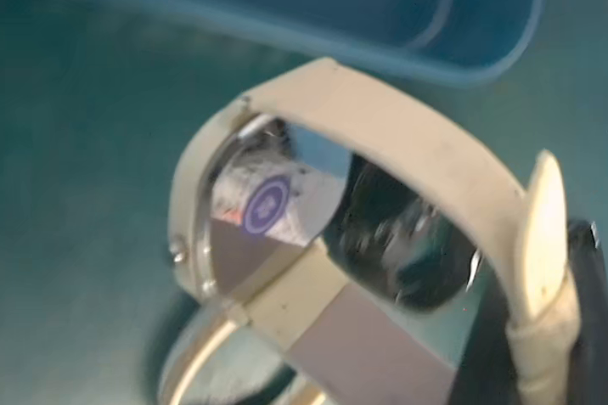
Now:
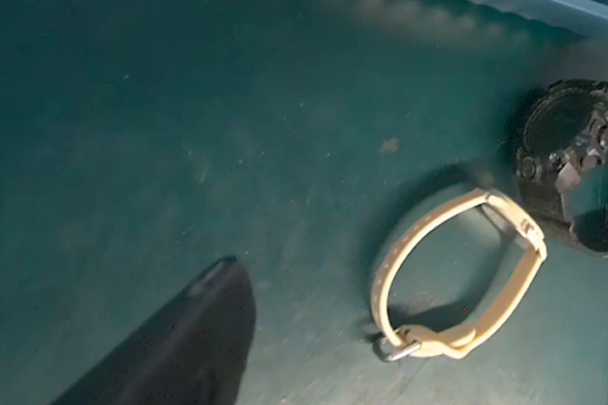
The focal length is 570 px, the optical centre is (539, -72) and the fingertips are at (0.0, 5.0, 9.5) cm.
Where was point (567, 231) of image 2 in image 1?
[395, 299]
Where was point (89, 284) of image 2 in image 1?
out of view
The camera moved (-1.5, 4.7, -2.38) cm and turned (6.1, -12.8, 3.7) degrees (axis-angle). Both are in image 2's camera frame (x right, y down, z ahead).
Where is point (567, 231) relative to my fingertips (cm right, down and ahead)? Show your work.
In image 1: (395, 299)
Lens distortion: small
Corrected for the turn = (395, 299) rotated by (-6.1, 12.8, -3.7) degrees = (546, 385)
Shift in y = 385 − 231 = 154 px
Pixels from centre = 385 − (-72) = 457 px
Depth = (focal length × move down − pixels from centre × move ahead) / shift = (570 × 4.7 − 457 × (-2.38)) / 154 = (2679 − (-1087.66)) / 154 = 3766.66 / 154 = 24.5 cm
Right of the camera ≈ 1.2 cm
Down from the camera ≈ 12.1 cm
Offset = (right, down, depth) − fingertips = (1.2, 12.1, 24.5) − (0.0, 5.0, 9.5) = (1.2, 7.1, 15.0) cm
Is that point where the fingertips would close? no
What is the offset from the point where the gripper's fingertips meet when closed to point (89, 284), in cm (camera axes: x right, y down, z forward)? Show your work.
In image 1: out of view, so can't triangulate
Depth by eye ≈ 18.4 cm
Right of the camera ≈ -14.6 cm
Down from the camera ≈ 10.7 cm
Offset = (right, down, depth) − fingertips = (-14.6, 10.7, 18.4) − (0.0, 5.0, 9.5) = (-14.6, 5.7, 8.9) cm
Is that point where the fingertips would close? no
